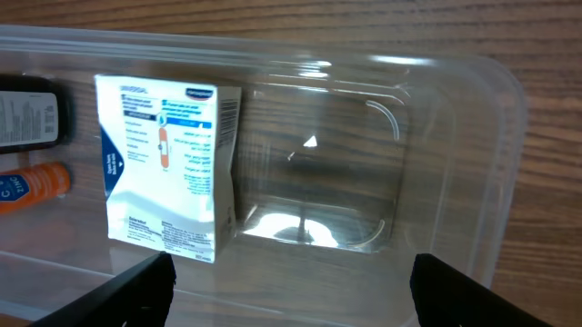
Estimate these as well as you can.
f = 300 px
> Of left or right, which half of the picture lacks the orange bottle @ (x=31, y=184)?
right
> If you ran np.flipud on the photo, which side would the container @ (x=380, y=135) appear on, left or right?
right
